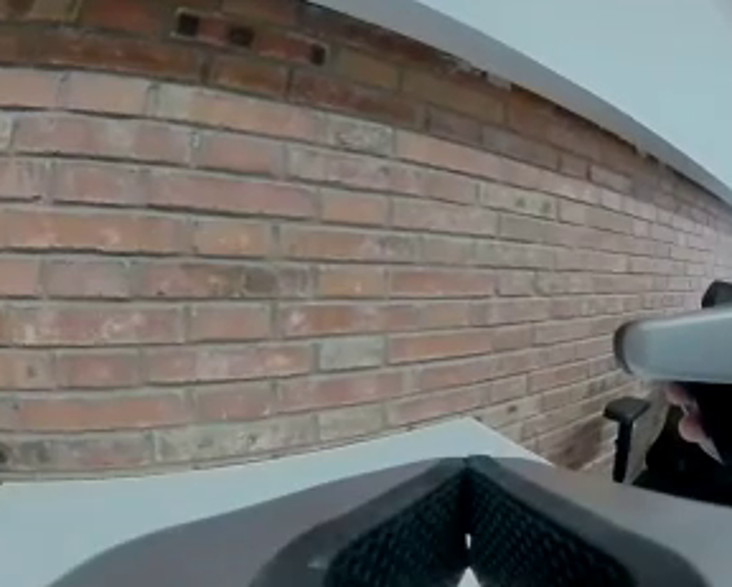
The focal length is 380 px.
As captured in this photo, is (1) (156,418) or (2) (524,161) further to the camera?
(2) (524,161)

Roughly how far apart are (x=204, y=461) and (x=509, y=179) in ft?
2.367

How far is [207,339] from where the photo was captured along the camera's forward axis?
0.527 metres

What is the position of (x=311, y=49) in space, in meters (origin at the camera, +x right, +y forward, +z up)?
(-0.097, 0.530, 0.362)

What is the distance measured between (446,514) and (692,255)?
1.667m

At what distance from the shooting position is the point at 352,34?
547 mm

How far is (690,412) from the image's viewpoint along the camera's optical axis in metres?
0.147

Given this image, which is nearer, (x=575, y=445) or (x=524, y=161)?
(x=524, y=161)

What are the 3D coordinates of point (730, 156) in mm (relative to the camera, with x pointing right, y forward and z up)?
(1386, 1008, 553)

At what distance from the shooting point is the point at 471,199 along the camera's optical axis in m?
0.677

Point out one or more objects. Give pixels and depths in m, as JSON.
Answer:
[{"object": "brick wall", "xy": [163, 275], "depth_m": 0.497}]

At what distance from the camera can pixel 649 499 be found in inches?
2.63

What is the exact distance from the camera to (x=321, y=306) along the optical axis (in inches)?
23.15

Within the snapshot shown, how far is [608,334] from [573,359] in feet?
0.590

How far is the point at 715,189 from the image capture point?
3.577 feet

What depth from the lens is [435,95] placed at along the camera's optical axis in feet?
2.034

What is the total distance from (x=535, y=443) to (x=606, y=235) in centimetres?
58.0
